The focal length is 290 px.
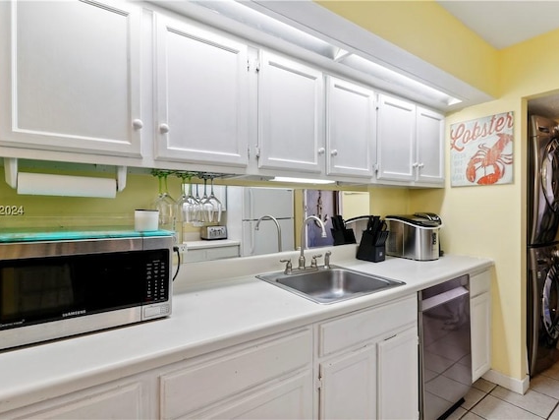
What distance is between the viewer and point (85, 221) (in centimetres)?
120

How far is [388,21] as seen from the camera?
150cm

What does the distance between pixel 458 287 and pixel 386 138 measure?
111 centimetres

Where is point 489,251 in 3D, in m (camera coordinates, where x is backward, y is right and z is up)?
(-2.32, 1.63, -0.32)

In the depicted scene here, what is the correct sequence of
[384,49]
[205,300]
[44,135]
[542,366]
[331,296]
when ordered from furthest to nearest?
[542,366] > [331,296] > [384,49] > [205,300] > [44,135]

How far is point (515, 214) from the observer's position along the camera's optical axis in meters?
2.18

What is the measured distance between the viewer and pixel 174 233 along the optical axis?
128cm

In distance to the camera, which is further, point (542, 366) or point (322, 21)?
point (542, 366)

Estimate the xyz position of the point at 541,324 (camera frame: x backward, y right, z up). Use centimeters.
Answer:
(-231, 201, -88)

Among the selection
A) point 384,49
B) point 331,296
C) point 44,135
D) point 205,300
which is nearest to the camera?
point 44,135

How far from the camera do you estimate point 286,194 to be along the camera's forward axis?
201cm

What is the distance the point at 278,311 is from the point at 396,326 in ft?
2.40

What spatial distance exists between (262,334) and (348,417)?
669 mm

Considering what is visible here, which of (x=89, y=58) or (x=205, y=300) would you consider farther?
(x=205, y=300)

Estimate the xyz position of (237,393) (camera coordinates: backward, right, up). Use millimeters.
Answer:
(-1008, -152, -651)

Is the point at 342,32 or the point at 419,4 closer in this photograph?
the point at 342,32

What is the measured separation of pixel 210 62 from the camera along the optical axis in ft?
4.30

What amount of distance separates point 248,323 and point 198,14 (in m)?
1.31

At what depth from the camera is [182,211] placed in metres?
1.52

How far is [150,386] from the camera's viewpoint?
0.85 m

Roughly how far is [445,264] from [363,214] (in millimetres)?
674

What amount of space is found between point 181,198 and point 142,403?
96 cm

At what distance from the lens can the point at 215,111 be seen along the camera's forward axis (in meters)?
1.33
